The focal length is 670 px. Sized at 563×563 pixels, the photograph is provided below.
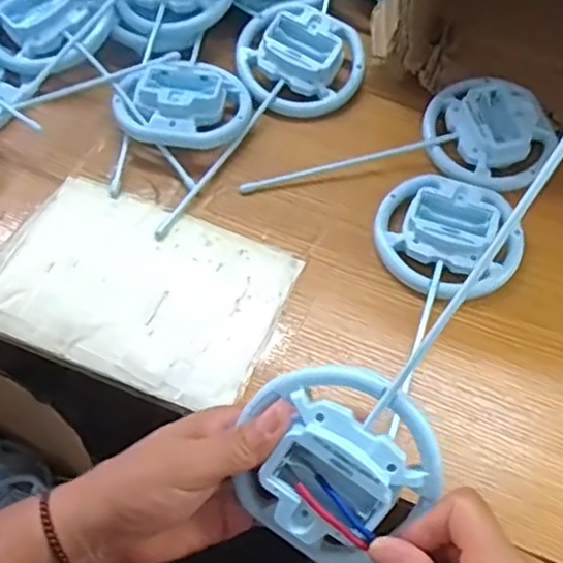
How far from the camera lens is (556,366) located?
443 millimetres

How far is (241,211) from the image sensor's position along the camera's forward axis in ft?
1.691

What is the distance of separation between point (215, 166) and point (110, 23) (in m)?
0.166

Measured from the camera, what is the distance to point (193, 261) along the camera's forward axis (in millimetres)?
484

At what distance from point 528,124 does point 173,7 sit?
0.307m

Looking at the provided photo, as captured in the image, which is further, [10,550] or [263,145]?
[263,145]

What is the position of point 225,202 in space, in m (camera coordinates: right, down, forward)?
(-0.042, -0.059, 0.518)

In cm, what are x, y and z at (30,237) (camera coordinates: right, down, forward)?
(-18.2, -3.2, 50.2)

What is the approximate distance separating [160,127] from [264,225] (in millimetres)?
111

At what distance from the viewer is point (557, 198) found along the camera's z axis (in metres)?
0.515

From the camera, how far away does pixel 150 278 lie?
0.475 metres

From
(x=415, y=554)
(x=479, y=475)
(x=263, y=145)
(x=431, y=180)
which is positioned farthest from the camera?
(x=263, y=145)

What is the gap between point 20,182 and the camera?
54.7cm

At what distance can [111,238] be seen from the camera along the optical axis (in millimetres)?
493

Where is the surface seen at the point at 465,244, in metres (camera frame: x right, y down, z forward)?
(0.128, -0.026, 0.467)

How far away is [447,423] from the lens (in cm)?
41.4

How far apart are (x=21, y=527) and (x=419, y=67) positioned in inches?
17.65

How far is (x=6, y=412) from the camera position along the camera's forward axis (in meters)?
1.094

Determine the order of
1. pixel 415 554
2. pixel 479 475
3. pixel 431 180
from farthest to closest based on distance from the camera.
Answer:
pixel 431 180, pixel 479 475, pixel 415 554

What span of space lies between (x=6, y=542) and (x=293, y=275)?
0.246 metres

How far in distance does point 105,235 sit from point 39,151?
0.110 metres

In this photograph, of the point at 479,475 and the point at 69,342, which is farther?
the point at 69,342

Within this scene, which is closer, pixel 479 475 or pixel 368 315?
pixel 479 475
